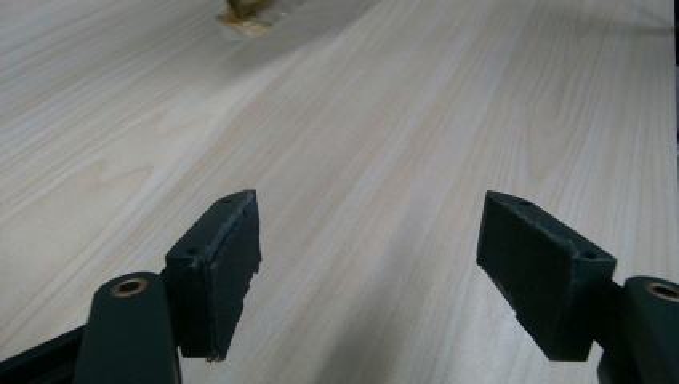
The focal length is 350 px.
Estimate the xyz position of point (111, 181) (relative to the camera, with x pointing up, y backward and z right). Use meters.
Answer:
(0.005, -0.162, -0.107)

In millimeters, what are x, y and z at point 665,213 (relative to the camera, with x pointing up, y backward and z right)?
(-11, -173, 163)

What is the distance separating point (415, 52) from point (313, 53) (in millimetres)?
69

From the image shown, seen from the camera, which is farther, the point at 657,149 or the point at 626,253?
the point at 657,149

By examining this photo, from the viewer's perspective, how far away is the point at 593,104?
21.6 cm

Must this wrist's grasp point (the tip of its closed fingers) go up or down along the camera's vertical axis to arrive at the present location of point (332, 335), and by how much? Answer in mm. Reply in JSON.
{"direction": "down", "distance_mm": 47}

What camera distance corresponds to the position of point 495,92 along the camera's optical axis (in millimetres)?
217

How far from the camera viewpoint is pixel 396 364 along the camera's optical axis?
5.02 inches

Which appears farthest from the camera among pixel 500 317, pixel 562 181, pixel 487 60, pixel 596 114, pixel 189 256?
pixel 487 60

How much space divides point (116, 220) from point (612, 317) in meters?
0.174

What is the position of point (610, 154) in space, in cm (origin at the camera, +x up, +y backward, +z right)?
(2.1, -19.4, 15.2)

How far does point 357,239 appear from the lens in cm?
15.4

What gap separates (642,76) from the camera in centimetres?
23.6

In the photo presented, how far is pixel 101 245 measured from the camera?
14.5 cm

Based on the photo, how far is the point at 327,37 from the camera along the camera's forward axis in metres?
0.237

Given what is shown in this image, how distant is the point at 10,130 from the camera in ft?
0.575

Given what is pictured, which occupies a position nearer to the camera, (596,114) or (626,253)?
(626,253)

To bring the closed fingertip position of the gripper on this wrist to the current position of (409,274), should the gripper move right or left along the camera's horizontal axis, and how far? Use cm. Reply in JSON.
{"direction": "right", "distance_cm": 2.0}

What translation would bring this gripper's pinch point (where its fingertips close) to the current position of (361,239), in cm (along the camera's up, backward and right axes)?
(-1.3, -4.1, 0.0)

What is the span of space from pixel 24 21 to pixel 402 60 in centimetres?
24.8

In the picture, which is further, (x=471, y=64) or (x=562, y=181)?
(x=471, y=64)

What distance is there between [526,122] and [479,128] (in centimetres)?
3.0

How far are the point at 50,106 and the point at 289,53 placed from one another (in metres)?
0.136

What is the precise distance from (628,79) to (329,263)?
0.242 m

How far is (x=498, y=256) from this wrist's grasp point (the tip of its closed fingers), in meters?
0.040

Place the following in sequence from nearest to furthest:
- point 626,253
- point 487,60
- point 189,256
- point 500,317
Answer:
point 189,256, point 500,317, point 626,253, point 487,60

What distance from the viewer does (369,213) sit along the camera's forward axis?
16.2 cm
